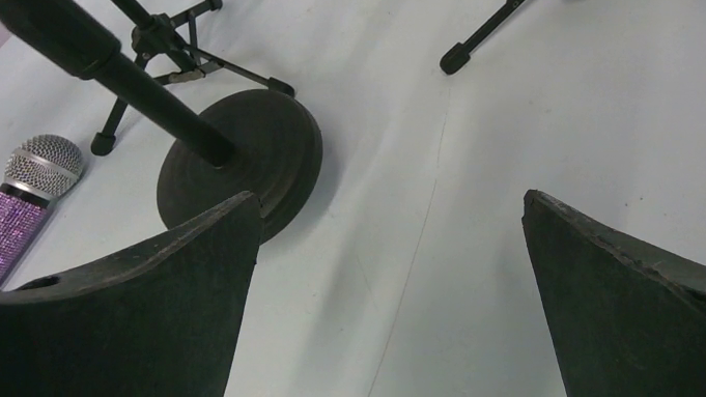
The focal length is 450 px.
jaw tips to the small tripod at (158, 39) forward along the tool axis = 217 millimeters
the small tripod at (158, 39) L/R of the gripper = left
